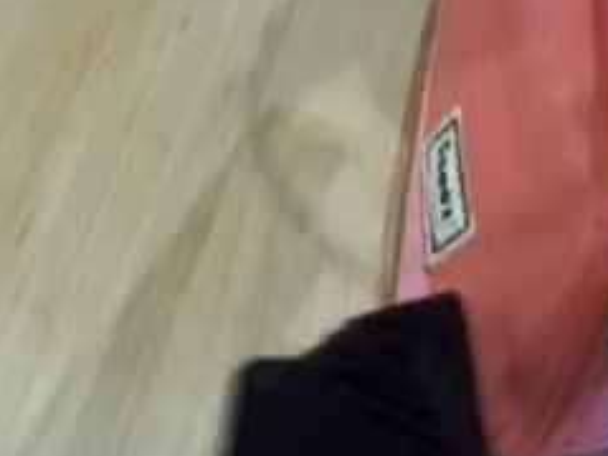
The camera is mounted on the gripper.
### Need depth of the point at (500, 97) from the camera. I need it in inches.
8.6

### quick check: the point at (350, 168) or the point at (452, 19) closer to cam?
point at (452, 19)

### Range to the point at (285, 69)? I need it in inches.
12.3

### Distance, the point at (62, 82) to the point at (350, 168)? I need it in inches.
3.9

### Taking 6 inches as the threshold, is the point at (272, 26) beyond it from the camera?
Yes

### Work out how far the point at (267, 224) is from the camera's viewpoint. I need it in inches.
11.2

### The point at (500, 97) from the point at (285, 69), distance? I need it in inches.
4.3

